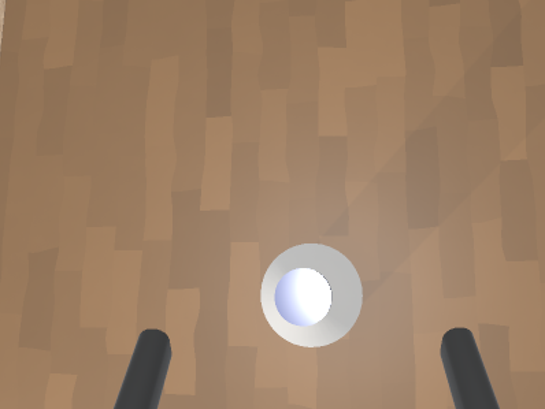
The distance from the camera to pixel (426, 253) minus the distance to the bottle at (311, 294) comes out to 0.19m.
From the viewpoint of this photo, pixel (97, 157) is 0.53m away.
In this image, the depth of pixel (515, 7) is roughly 0.50m.
